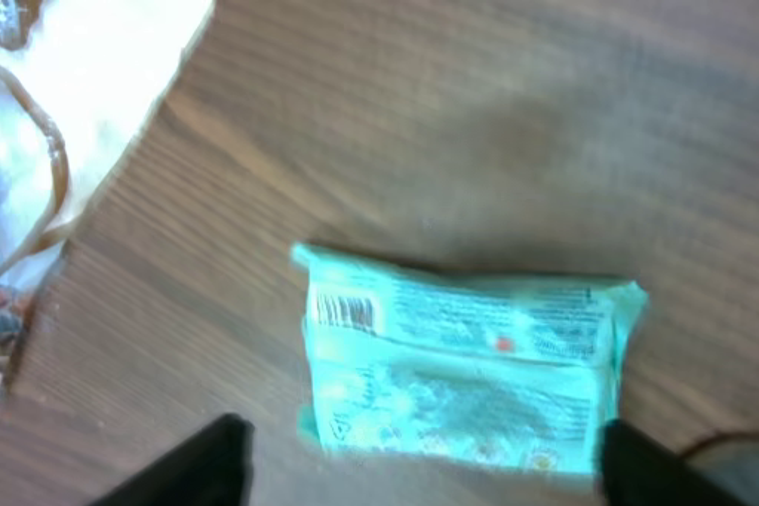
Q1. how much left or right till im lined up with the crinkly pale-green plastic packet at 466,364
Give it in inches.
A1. 0.4 in to the right

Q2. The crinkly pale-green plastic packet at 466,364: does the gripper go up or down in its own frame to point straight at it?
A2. down

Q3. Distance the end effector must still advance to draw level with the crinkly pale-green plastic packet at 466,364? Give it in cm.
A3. 7.0 cm

